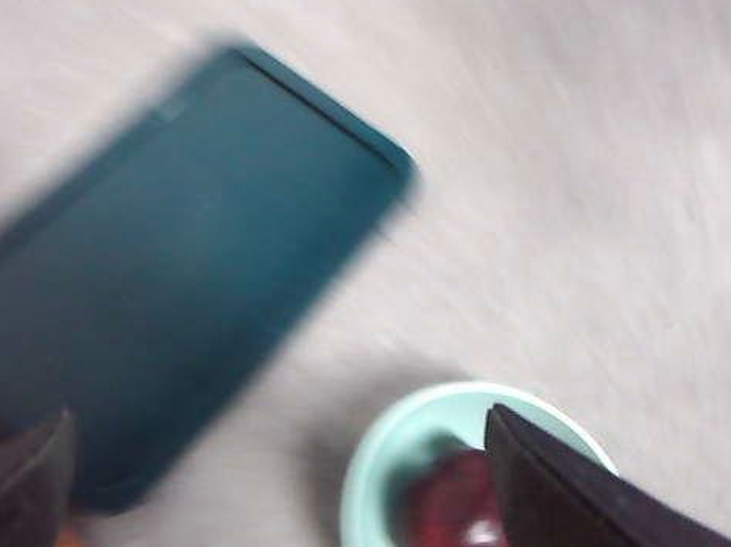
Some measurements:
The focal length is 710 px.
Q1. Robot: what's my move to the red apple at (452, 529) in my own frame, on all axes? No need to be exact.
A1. 7cm right, 13cm down and 13cm forward

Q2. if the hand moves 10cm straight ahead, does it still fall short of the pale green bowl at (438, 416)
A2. yes

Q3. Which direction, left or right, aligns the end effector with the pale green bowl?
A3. right

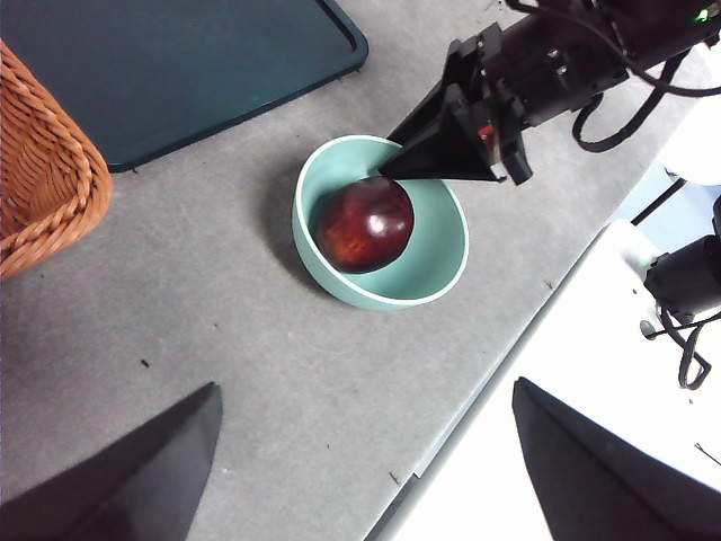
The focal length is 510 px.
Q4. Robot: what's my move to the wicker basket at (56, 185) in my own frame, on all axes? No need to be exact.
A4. 15cm left, 2cm up and 14cm forward

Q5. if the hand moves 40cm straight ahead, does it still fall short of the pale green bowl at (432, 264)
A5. no

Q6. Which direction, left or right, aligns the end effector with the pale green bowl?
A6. right

